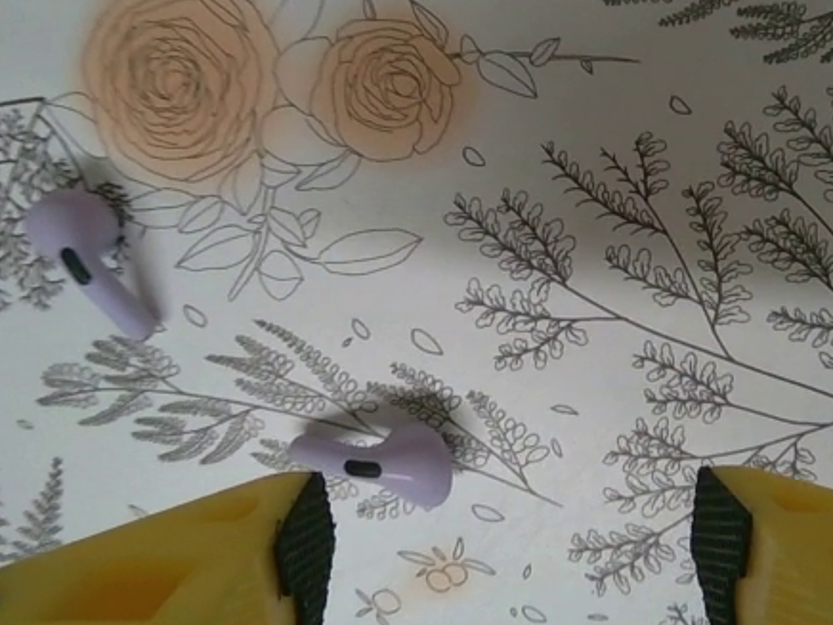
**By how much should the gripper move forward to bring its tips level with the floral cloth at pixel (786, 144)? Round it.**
Still 0.05 meters.

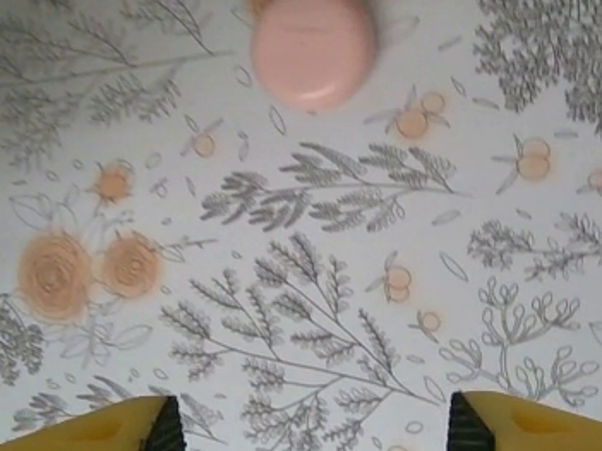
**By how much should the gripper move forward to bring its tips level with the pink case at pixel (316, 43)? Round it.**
Still 0.18 meters.

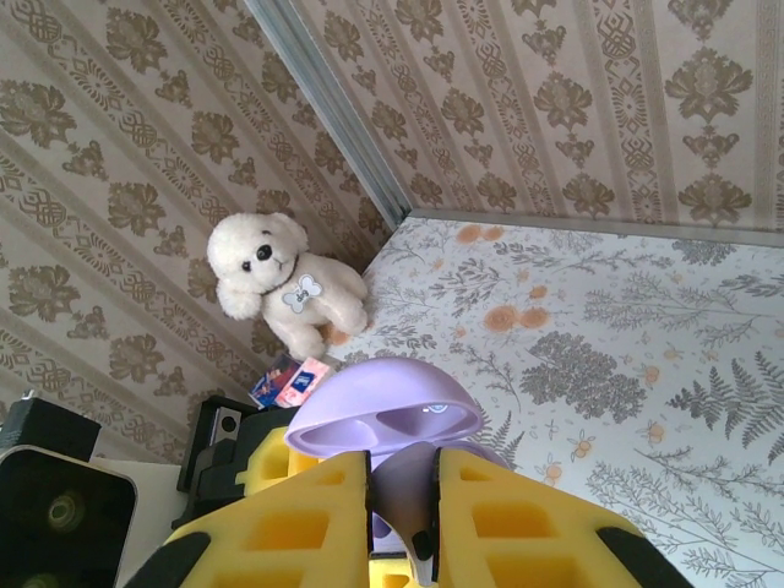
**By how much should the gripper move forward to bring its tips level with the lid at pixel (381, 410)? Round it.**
Still 0.01 meters.

